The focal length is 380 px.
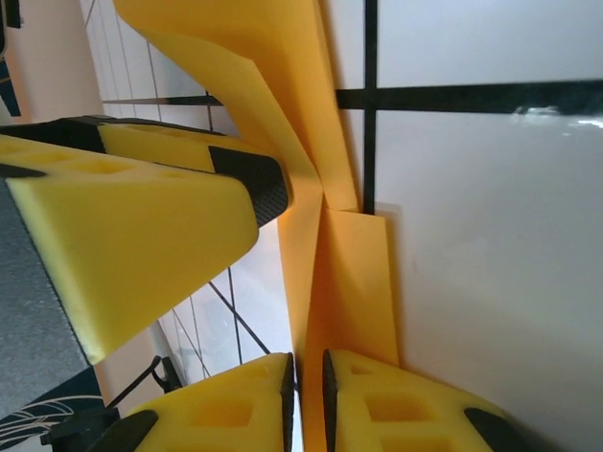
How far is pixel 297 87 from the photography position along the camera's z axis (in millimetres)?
88

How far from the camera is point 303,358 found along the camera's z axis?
99 millimetres

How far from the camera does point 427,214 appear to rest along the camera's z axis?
0.220ft

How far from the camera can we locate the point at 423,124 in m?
0.063

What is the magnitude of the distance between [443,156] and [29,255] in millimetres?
70

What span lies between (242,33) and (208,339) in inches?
8.38

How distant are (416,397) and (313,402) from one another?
0.039 metres

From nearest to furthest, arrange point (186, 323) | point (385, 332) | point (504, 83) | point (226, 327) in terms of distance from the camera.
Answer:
point (504, 83)
point (385, 332)
point (226, 327)
point (186, 323)

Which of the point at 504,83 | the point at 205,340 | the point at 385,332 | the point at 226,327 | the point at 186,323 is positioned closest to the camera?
the point at 504,83

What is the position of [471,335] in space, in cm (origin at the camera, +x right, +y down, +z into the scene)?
(2.9, 1.9, 6.4)

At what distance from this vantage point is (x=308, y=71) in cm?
8.4

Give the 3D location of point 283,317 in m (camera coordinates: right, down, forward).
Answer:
(-0.006, 0.033, 0.135)

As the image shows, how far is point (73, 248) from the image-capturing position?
0.063 metres

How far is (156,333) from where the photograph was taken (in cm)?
60.9

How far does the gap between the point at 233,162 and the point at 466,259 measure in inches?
2.68

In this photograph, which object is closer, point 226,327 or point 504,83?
point 504,83

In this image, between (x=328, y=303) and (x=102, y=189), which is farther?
(x=328, y=303)

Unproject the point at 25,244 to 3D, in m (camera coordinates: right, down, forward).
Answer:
(-0.046, 0.003, 0.062)

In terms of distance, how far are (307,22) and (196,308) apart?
23.5 cm

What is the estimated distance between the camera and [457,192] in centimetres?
6.1

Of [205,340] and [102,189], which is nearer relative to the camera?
[102,189]

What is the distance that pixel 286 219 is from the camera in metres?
0.109
